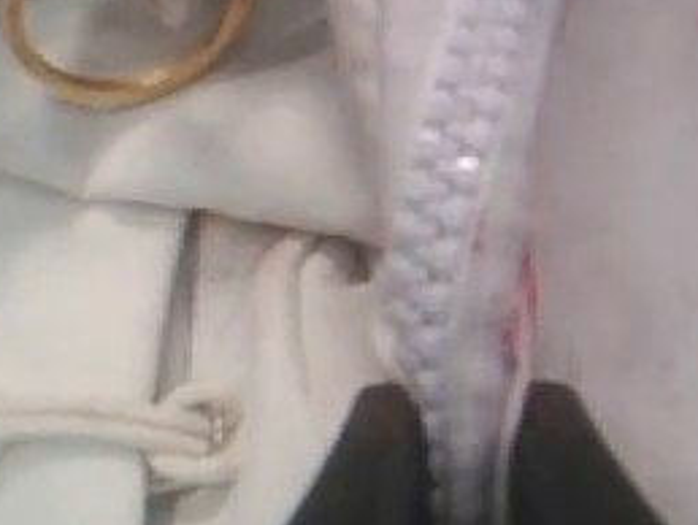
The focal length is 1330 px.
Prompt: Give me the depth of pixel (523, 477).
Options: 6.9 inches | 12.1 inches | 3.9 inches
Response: 3.9 inches

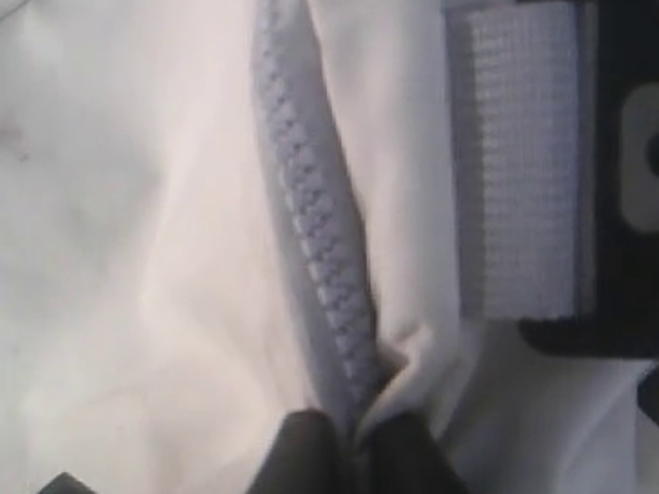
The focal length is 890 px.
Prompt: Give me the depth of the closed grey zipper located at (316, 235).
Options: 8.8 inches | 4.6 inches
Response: 4.6 inches

